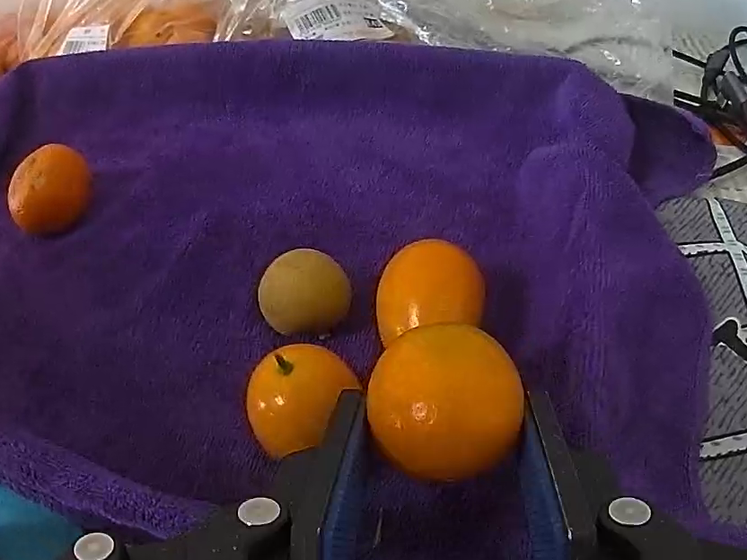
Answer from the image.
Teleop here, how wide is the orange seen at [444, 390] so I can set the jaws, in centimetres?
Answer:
Somewhere near 3.1cm.
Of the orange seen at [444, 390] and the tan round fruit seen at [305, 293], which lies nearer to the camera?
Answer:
The orange is closest.
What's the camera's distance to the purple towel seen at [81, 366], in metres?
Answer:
Close to 0.156m.
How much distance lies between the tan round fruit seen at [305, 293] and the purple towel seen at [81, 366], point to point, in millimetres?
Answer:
Around 87mm, point to point.
